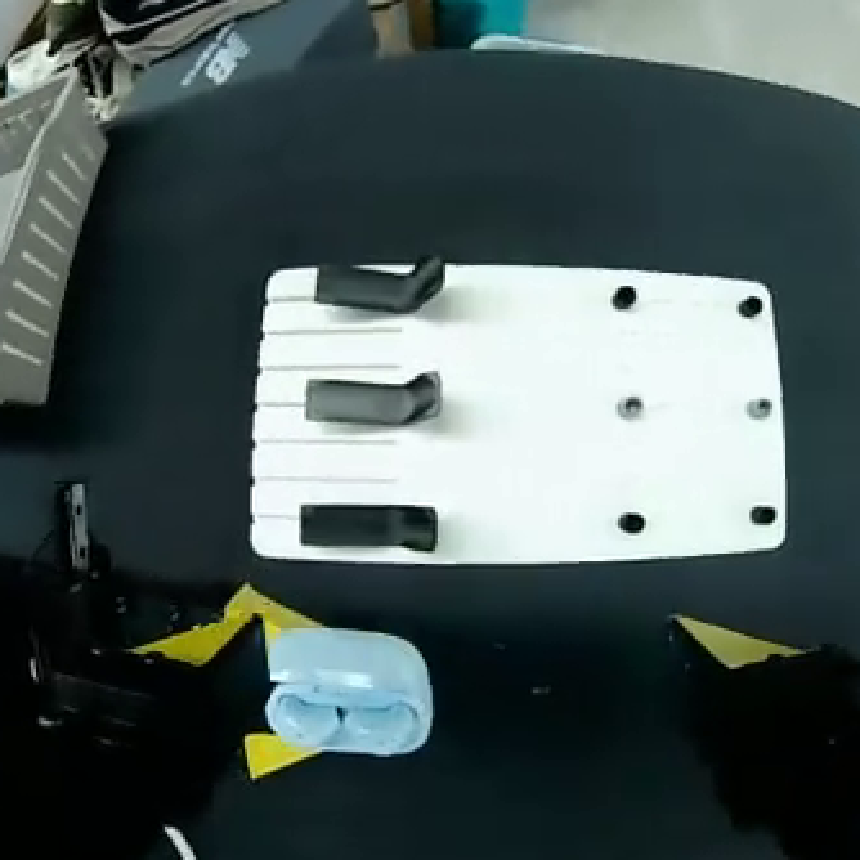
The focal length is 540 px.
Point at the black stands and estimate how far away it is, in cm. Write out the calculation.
Position in the image: (377, 397)
Opposite edges: (307, 406), (441, 397)
Size in the image = sqrt((441 - 307)^2 + (406 - 397)^2) = 134 px
Actual size ≈ 6.6 cm
Depth = focal length * actual size / size in the image = 540 * 6.6 / 134 = 26.6 cm
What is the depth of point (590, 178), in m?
0.308
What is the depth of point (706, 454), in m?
0.278
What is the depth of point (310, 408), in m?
0.256
